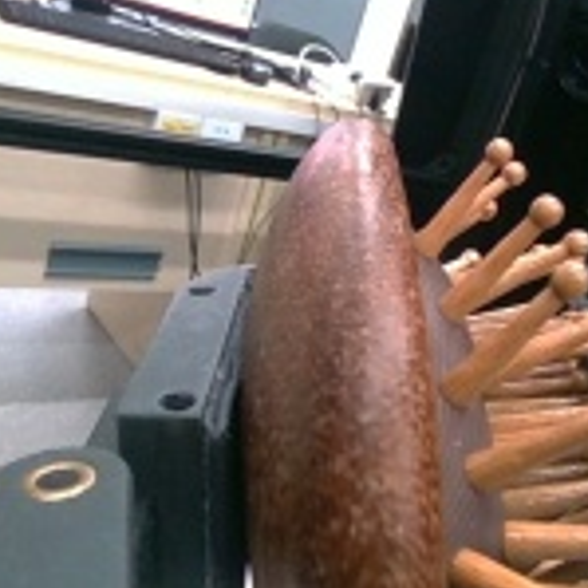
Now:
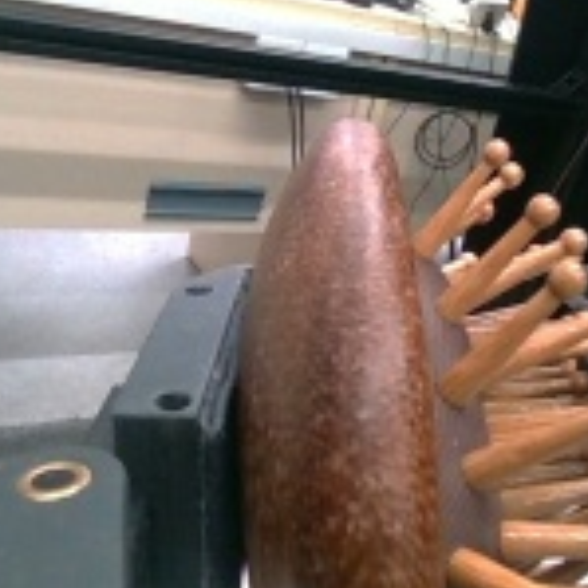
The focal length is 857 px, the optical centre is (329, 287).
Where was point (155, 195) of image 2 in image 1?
[55, 255]
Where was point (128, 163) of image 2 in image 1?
[29, 225]
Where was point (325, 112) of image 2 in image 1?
[223, 180]
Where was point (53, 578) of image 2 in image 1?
on the gripper
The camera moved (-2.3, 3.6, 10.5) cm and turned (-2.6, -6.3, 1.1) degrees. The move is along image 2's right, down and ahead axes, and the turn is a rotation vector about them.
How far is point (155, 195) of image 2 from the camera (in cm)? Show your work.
Match in image 1: (55, 255)
Lens distortion: small
With the camera's turn undone = (55, 255) rotated by (2.6, 6.3, -1.1) degrees = (154, 222)
Parallax in y = 222 − 195 = 27 px
Pixels from centre = 222 − 287 = -65 px
Depth = (focal length × move down − pixels from centre × move ahead) ÷ parallax = (857 × 3.6 − (-65) × 10.5) ÷ 27 = (3085.2 − (-682.5)) ÷ 27 = 3767.7 ÷ 27 = 139.5 cm
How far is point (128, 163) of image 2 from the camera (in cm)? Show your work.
Match in image 1: (29, 225)
Lens distortion: small
With the camera's turn undone = (29, 225) rotated by (2.6, 6.3, -1.1) degrees = (129, 193)
Parallax in y = 193 − 163 = 30 px
Pixels from centre = 193 − 287 = -94 px
Depth = (focal length × move down − pixels from centre × move ahead) ÷ parallax = (857 × 3.6 − (-94) × 10.5) ÷ 30 = (3085.2 − (-987)) ÷ 30 = 4072.2 ÷ 30 = 135.7 cm
